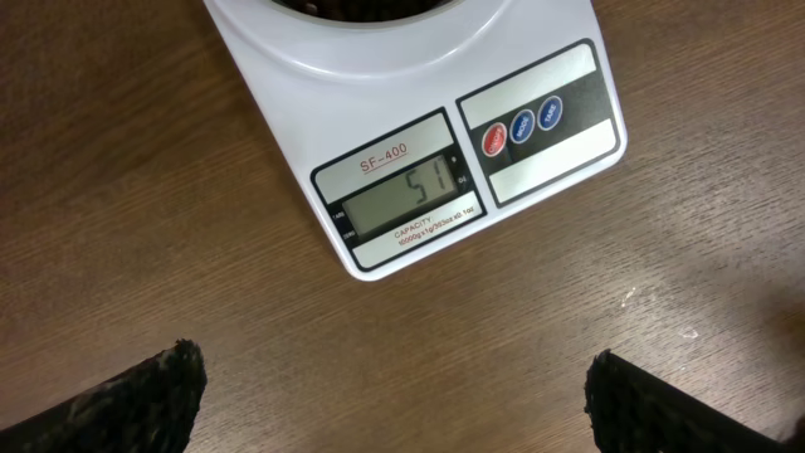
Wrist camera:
**In your own frame, how far and which ways do you need to move to touch the white scale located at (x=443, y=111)? Tell me briefly.**
It's 0.7 inches right, 1.5 inches up and 4.6 inches forward.

**pointing at the grey display: required horizontal and vertical move
Tell me briefly.**
That's 0.3 inches right and 0.2 inches up.

**Depth to the grey display, please. Tell me briefly.**
Depth: 7.5 inches.

